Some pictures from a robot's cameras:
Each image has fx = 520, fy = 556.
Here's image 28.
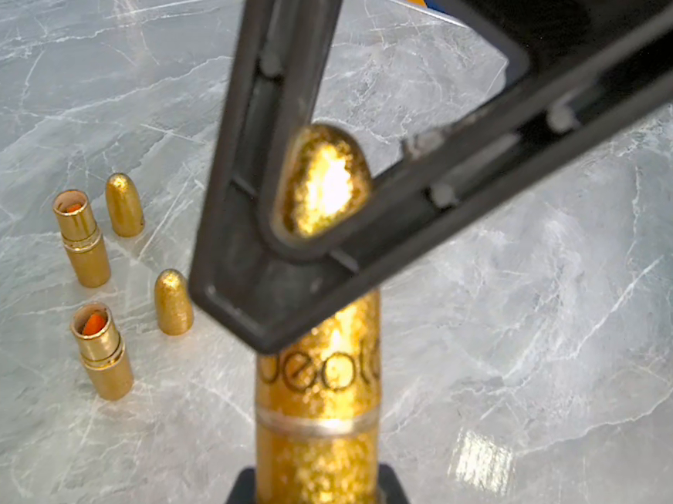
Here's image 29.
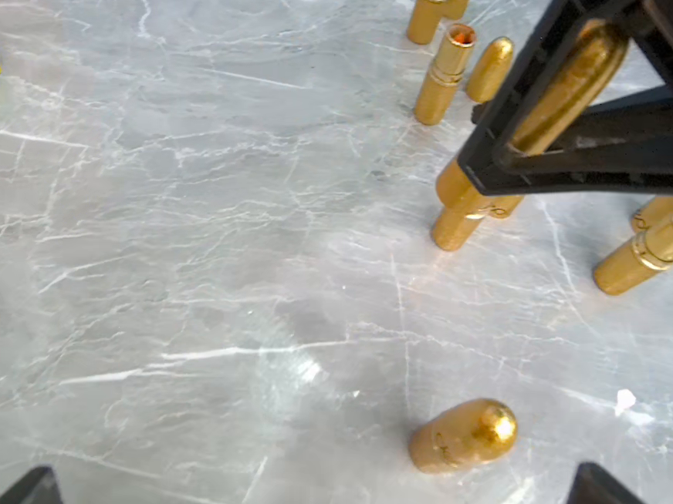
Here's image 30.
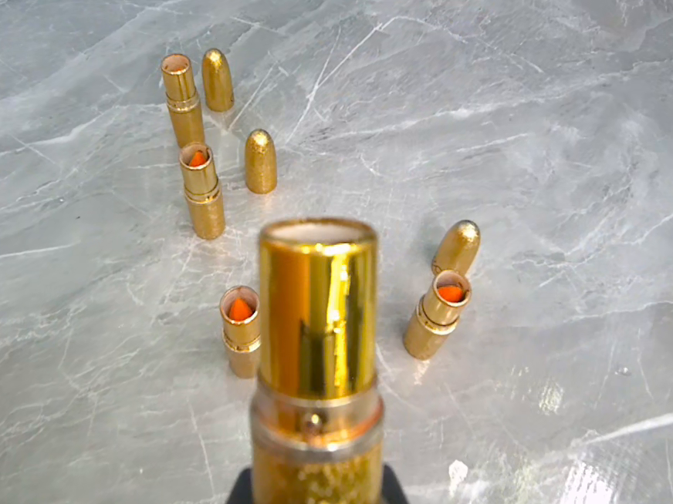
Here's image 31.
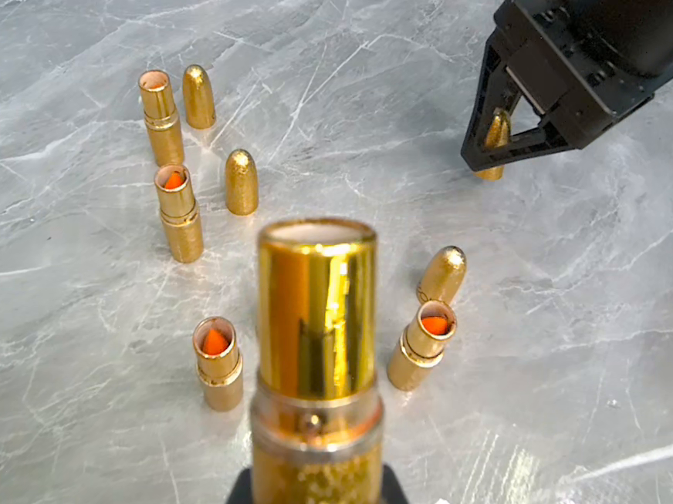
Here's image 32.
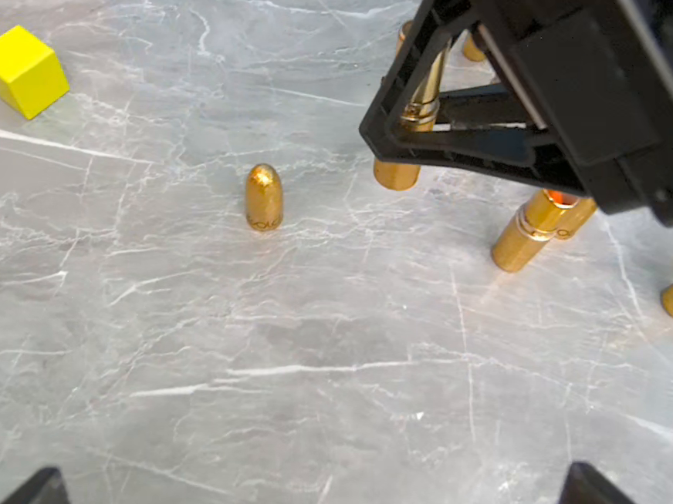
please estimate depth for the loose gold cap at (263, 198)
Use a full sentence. From where the picture was taken, the loose gold cap at (263, 198) is about 9.7 inches away.
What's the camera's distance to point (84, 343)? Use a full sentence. Seen from the camera, point (84, 343) lies at a depth of 9.2 inches.
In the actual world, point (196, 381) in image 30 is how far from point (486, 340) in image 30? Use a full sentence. The direct distance between point (196, 381) in image 30 and point (486, 340) in image 30 works out to 5.8 inches.
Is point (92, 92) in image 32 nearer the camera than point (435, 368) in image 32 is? No.
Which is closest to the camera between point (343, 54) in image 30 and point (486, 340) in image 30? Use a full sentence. Comparing point (343, 54) in image 30 and point (486, 340) in image 30, the smaller distance from the camera belongs to point (486, 340) in image 30.
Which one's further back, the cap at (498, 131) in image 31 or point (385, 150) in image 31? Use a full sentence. Of the cap at (498, 131) in image 31 and point (385, 150) in image 31, the more remote from the camera is point (385, 150) in image 31.
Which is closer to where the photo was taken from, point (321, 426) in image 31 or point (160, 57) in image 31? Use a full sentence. Point (321, 426) in image 31 and point (160, 57) in image 31 differ in depth, and the closer of them is point (321, 426) in image 31.
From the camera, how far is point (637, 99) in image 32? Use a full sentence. The estimated depth of point (637, 99) in image 32 from the camera is 3.6 inches.
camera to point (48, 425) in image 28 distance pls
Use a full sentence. The distance between the lens and point (48, 425) in image 28 is 9.8 inches.
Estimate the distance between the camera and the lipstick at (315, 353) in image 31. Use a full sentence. Relative to the camera, the lipstick at (315, 353) in image 31 sits at a depth of 2.7 inches.
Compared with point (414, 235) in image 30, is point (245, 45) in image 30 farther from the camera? Yes.
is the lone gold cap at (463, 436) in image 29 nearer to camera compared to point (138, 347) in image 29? Yes.
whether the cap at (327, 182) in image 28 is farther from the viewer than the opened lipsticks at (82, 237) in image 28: No.
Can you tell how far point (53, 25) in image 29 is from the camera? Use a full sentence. The distance from the camera to point (53, 25) in image 29 comes out to 11.7 inches.
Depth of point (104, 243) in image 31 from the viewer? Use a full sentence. Point (104, 243) in image 31 has a depth from the camera of 11.1 inches.
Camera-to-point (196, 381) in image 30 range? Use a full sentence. From the lens, point (196, 381) in image 30 is about 10.0 inches away.
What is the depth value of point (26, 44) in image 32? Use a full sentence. From the lens, point (26, 44) in image 32 is about 10.4 inches away.
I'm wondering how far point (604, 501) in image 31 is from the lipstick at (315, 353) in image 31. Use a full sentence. The segment joining the lipstick at (315, 353) in image 31 and point (604, 501) in image 31 has a length of 9.2 inches.
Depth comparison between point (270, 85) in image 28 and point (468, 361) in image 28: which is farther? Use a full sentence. Comparing point (270, 85) in image 28 with point (468, 361) in image 28, the object at greater depth is point (468, 361) in image 28.
